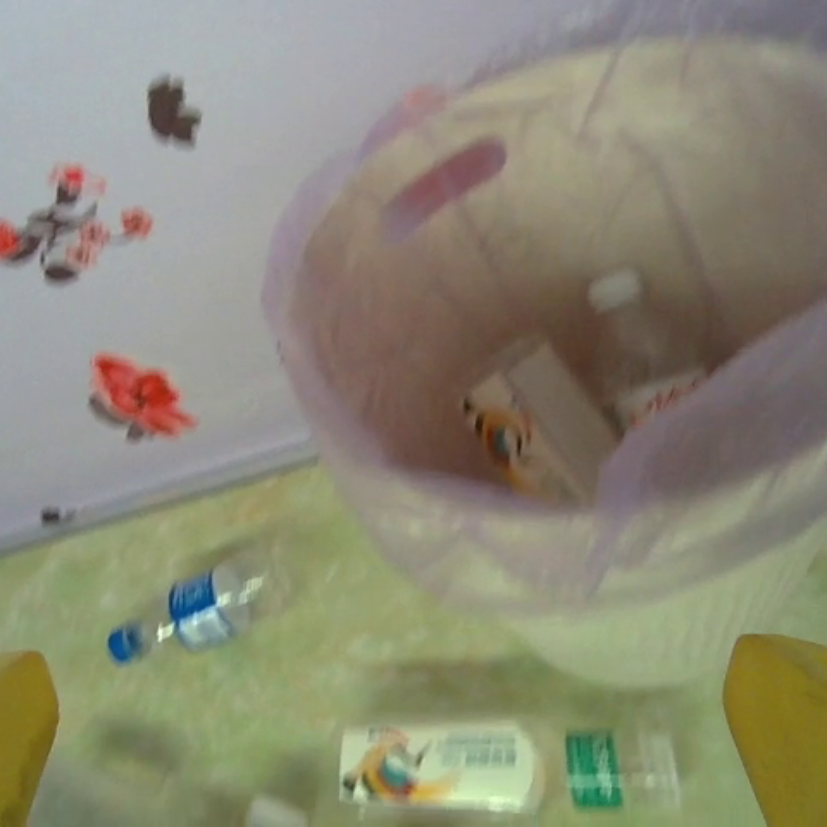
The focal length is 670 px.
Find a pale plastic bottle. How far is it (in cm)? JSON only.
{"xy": [207, 610], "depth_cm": 52.2}
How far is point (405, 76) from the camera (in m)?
0.41
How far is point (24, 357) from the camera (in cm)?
55.9
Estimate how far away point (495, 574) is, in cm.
21.9
